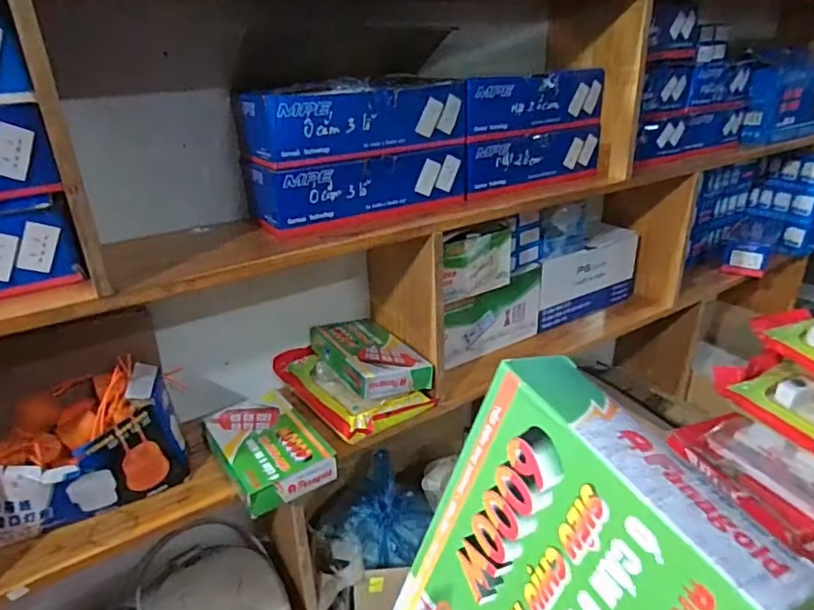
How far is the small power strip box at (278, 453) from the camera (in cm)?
73.0
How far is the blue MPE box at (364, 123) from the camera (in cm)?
73.3
